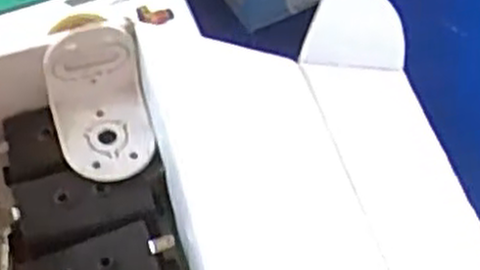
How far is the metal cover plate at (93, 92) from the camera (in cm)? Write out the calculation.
Endpoints: (82, 27), (115, 182)
Physical span ≈ 7.9 cm
Span in pixels = √((115 - 82)² + (182 - 27)²) = 158 px
Focal length ≈ 780 px
Depth = focal length · physical span / span in pixels = 780 · 7.9 / 158 = 39.0 cm
